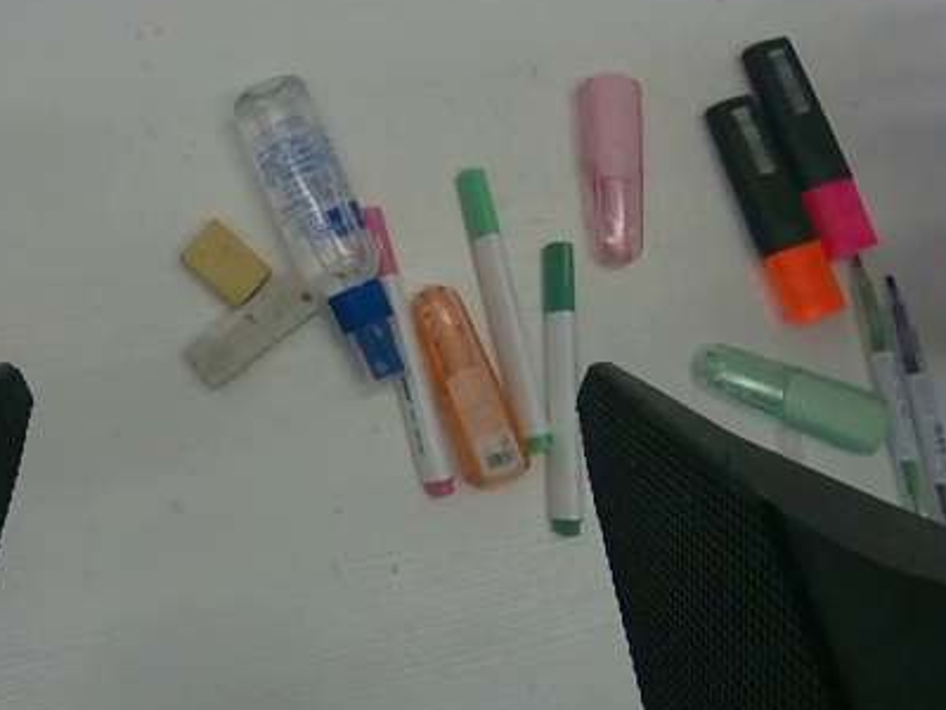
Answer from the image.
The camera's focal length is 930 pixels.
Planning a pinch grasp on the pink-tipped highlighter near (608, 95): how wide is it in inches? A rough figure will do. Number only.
1
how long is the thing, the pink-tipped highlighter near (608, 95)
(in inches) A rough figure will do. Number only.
3
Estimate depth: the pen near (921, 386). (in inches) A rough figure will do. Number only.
16
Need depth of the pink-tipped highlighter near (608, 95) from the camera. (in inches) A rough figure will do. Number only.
16
